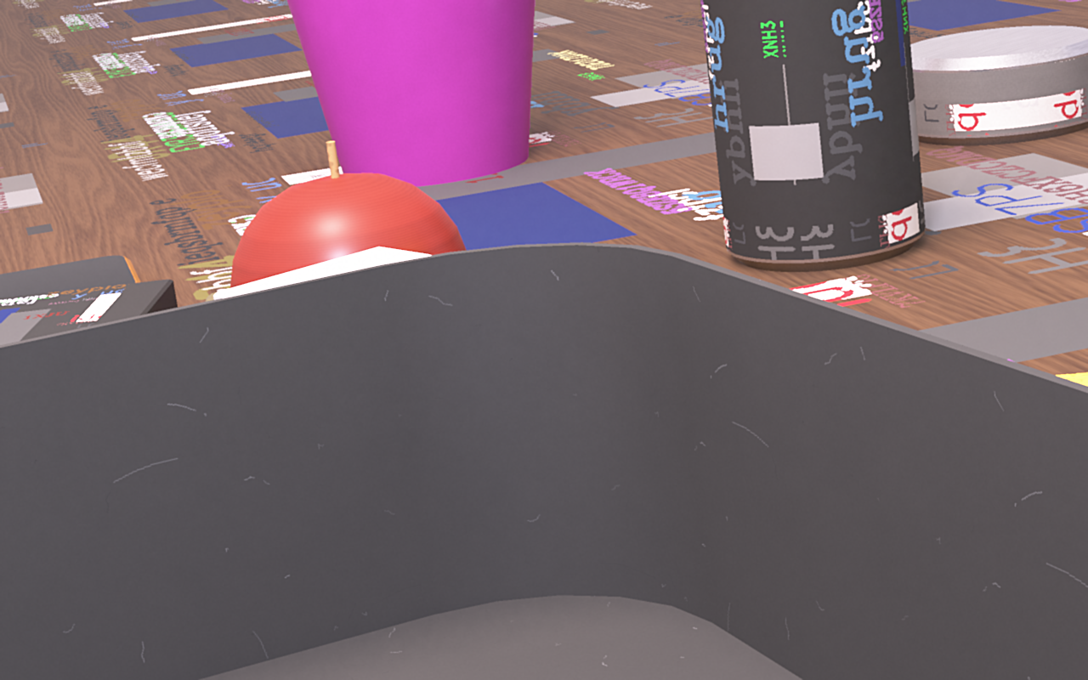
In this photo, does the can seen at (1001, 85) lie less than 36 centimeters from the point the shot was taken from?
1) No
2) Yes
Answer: 1
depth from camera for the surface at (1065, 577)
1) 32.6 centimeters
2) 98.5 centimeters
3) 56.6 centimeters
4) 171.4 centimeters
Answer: 1
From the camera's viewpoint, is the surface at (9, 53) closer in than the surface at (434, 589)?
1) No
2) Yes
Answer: 1
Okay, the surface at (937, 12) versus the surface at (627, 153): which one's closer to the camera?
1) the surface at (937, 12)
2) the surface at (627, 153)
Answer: 2
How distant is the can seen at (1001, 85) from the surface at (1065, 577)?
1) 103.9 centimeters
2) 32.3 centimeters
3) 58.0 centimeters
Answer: 3
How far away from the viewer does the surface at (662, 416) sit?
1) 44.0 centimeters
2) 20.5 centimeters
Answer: 1
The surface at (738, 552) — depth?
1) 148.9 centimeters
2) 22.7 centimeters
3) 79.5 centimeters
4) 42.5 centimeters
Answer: 4
